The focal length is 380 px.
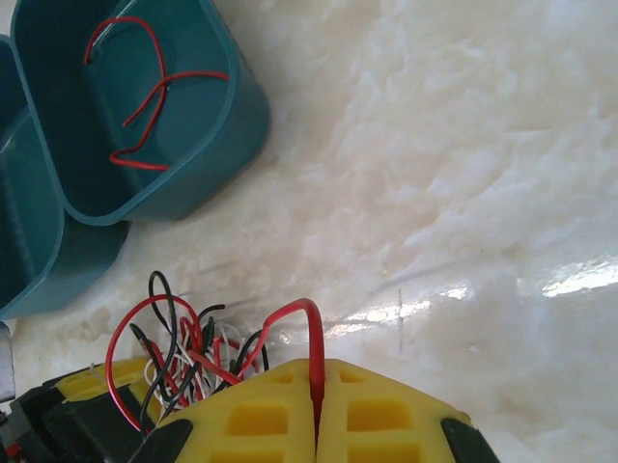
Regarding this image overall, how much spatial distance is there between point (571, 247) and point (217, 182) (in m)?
0.223

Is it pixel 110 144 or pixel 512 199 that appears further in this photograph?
pixel 110 144

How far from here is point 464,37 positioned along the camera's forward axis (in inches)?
9.08

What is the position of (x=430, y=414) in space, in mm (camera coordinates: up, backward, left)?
(-31, -65, -21)

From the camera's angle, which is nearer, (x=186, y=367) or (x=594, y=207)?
(x=594, y=207)

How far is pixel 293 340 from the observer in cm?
25.8

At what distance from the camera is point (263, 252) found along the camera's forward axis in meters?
0.275

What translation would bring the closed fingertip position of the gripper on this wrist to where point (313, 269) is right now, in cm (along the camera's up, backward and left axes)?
(1.2, -16.4, -0.2)

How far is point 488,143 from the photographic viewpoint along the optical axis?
21.9cm

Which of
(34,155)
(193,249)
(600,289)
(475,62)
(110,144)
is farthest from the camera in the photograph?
(34,155)

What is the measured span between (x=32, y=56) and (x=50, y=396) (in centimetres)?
27.5

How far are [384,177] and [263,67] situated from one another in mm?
134

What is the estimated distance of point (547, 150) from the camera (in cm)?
20.7

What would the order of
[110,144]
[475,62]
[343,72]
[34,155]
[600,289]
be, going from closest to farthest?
1. [600,289]
2. [475,62]
3. [343,72]
4. [110,144]
5. [34,155]

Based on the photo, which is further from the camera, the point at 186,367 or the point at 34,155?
the point at 34,155

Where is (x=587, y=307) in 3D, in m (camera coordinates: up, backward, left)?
(-0.037, -0.192, -0.142)

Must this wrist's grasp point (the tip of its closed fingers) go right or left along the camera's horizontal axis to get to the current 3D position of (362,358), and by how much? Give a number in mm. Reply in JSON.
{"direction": "right", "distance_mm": 33}

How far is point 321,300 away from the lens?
0.253 m

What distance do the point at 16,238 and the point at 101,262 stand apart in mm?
151

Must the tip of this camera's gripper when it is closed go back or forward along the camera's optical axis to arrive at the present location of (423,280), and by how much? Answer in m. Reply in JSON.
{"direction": "forward", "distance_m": 0.134}

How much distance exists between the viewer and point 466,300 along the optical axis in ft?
0.708

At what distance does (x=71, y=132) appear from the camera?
1.004 feet

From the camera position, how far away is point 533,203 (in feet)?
0.679

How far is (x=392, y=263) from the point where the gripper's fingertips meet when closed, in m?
0.152

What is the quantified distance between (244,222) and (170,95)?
136 millimetres

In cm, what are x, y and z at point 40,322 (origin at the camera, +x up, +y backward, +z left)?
(-8.6, -37.2, 26.6)

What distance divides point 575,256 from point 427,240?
0.075m
